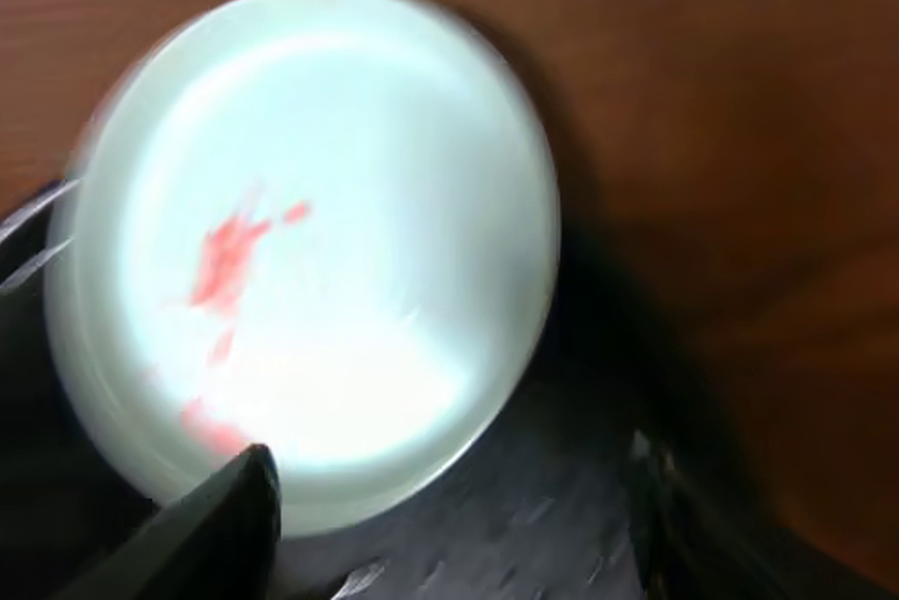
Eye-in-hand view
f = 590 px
Would you say the plate at pixel column 307, row 222 is less than 10 cm from the gripper's fingertips? No.
